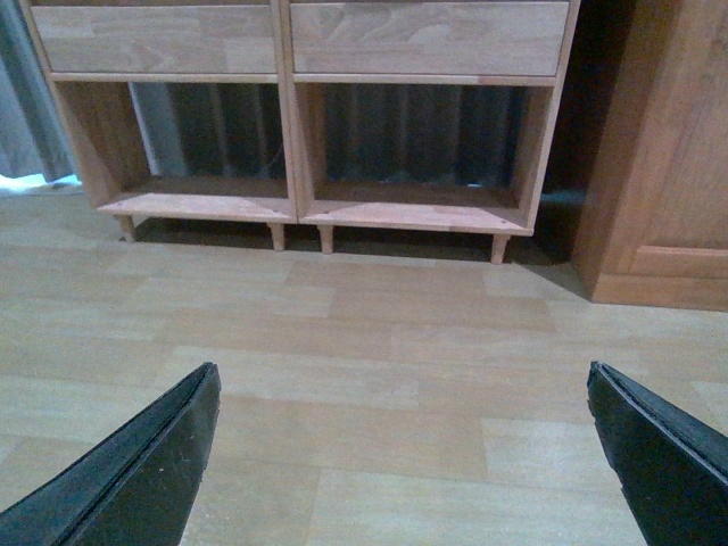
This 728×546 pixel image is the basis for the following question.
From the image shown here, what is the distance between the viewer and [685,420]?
7.9cm

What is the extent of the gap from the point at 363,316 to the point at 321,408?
0.861 ft

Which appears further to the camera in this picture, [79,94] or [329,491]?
[79,94]

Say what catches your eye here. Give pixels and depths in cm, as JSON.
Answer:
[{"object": "darker wooden cabinet", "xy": [671, 149], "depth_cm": 85.9}]

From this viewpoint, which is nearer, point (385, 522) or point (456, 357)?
point (385, 522)

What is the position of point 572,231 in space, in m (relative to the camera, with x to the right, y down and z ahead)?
(0.525, -0.119, 1.136)

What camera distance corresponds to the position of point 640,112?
85.1 centimetres

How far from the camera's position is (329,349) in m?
0.895

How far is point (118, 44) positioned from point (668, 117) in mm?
1154

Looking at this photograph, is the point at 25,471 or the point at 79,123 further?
the point at 79,123

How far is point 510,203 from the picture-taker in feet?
4.184

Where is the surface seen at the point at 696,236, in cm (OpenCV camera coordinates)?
(70.1, -9.0, 94.6)

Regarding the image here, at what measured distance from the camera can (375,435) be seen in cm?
72.5

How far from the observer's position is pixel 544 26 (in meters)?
0.877

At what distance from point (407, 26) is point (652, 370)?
0.823 metres

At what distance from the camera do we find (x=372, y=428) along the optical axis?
73.6 cm

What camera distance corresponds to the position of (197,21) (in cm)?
96.0

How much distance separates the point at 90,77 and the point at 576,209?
121.0 centimetres
